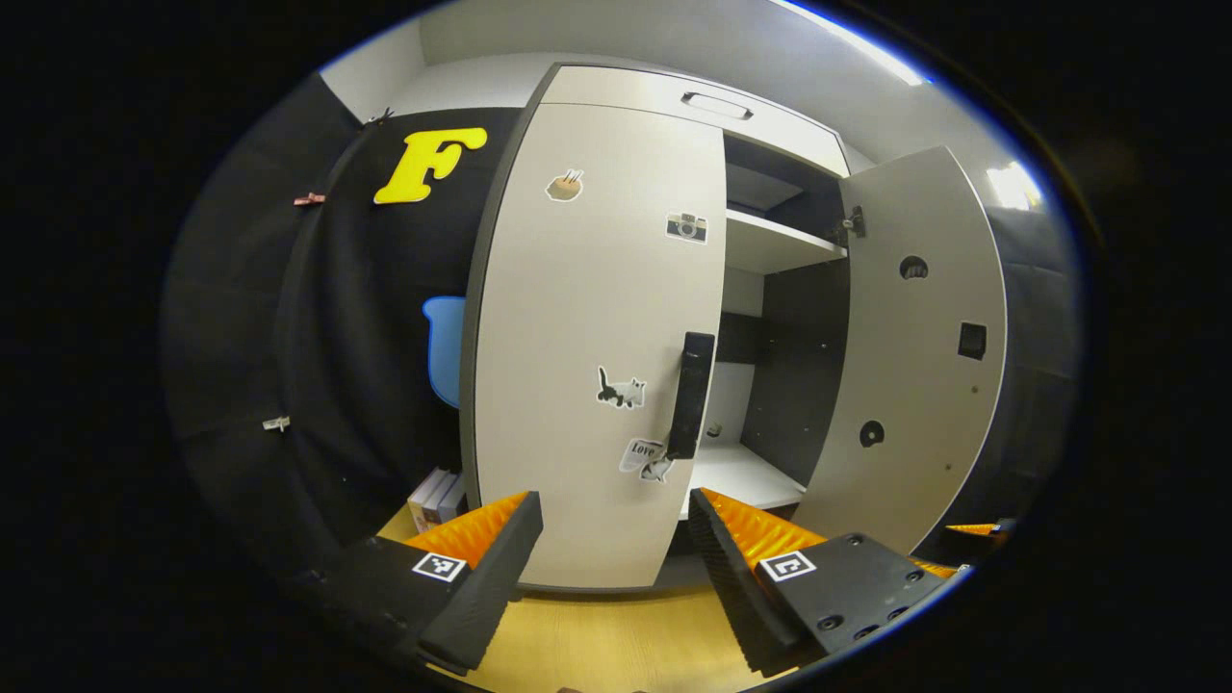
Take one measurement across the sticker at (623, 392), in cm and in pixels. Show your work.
Physical size ≈ 5.0 cm
Edge pixels: (599, 384), (644, 399)
Size in the image = √((644 - 599)² + (399 - 384)²) = 47 px
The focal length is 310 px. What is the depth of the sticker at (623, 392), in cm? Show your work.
Depth = focal length · physical size / size in the image = 310 · 5.0 / 47 = 33.0 cm
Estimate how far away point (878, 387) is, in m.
0.295
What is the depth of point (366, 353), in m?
0.592
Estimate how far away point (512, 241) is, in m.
0.282
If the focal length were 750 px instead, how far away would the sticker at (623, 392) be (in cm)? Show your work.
Depth = focal length · physical size / size in the image = 750 · 5.0 / 47 = 79.8 cm
